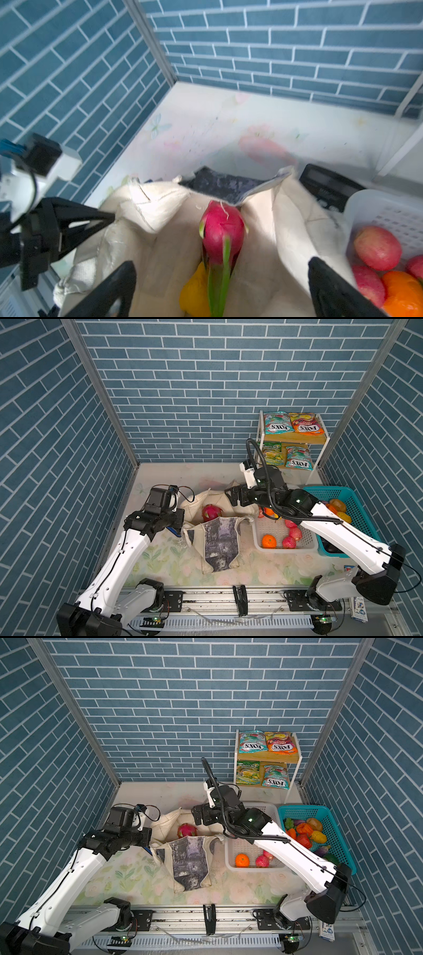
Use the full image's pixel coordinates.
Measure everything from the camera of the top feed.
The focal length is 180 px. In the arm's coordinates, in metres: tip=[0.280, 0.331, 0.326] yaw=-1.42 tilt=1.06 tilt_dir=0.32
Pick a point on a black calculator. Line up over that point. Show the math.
Black calculator: pixel (328, 189)
Spot straight below the gripper: (260, 282)
Error right in the picture ≈ 0.159 m
Error up in the picture ≈ 0.152 m
Picture right, in the arm's axes = (cos(yaw), sin(yaw)) = (cos(-1.42), sin(-1.42)) = (0.150, -0.989)
Picture up, in the arm's axes = (-sin(yaw), cos(yaw)) = (0.989, 0.150)
Move = error right · picture right + error up · picture up = 0.159 · (0.150, -0.989) + 0.152 · (0.989, 0.150) = (0.174, -0.134) m
Target = tip + move = (0.280, 0.331) + (0.174, -0.134) = (0.454, 0.197) m
Length of the move = √(0.174² + (-0.134)²) = 0.220 m
Lined up already (within 0.02 m)? 0.220 ≥ 0.02, so no
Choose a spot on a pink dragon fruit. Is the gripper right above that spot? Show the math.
Pink dragon fruit: pixel (222, 233)
Spot straight below the gripper: (260, 282)
Error right in the picture ≈ -0.050 m
Error up in the picture ≈ 0.068 m
Picture right, in the arm's axes = (cos(yaw), sin(yaw)) = (cos(-1.42), sin(-1.42)) = (0.150, -0.989)
Picture up, in the arm's axes = (-sin(yaw), cos(yaw)) = (0.989, 0.150)
Move = error right · picture right + error up · picture up = -0.050 · (0.150, -0.989) + 0.068 · (0.989, 0.150) = (0.060, 0.060) m
Target = tip + move = (0.280, 0.331) + (0.060, 0.060) = (0.340, 0.391) m
Length of the move = √(0.060² + 0.060²) = 0.085 m
Lined up (within 0.02 m)? 0.085 ≥ 0.02, so no
